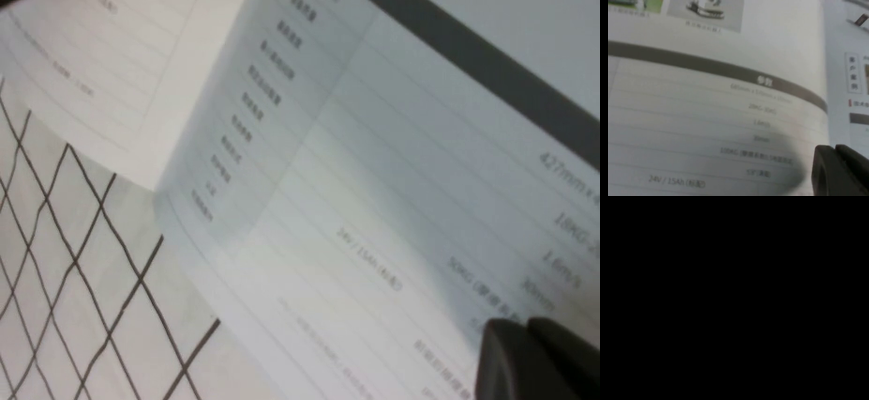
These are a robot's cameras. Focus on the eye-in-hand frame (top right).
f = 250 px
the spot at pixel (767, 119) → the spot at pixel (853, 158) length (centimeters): 5
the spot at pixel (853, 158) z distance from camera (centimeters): 10
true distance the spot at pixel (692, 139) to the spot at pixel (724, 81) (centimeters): 4
